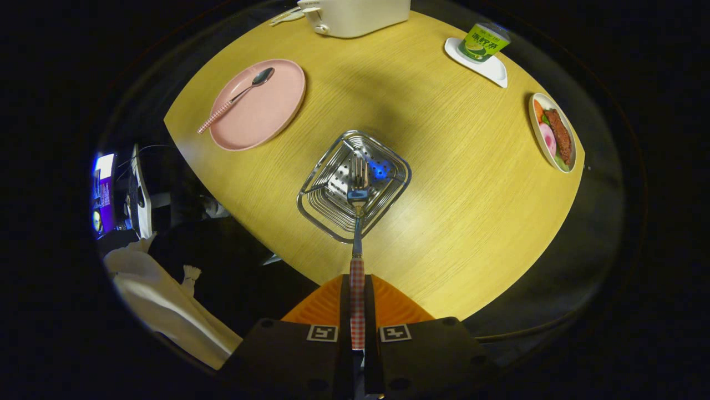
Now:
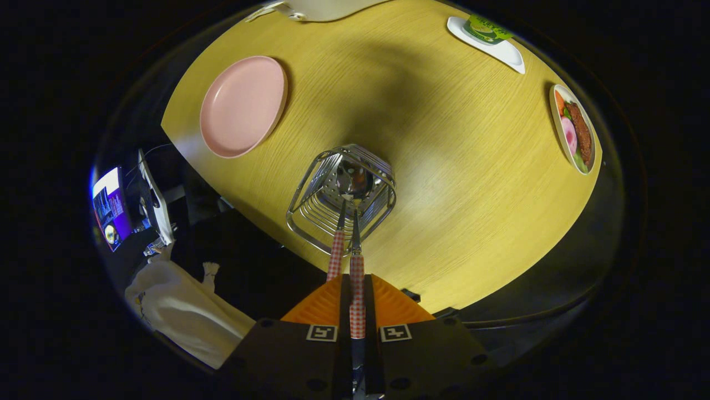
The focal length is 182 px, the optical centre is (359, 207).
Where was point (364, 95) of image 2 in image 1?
[372, 105]
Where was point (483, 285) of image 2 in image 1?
[482, 293]
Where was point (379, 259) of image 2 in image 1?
[378, 267]
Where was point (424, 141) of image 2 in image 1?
[422, 146]
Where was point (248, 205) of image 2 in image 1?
[241, 206]
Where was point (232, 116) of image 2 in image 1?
[244, 114]
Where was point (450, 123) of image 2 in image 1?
[444, 131]
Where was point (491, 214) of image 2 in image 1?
[485, 214]
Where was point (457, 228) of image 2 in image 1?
[455, 229]
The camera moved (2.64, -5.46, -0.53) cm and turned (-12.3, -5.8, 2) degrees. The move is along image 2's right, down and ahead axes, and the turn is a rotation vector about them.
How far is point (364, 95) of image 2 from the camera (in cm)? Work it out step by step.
Match in image 1: (372, 105)
Lens distortion: too large to triangulate
Depth by eye ≈ 18.8 cm
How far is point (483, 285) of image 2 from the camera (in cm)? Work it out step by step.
Match in image 1: (482, 293)
Lens distortion: too large to triangulate
Depth by eye ≈ 28.1 cm
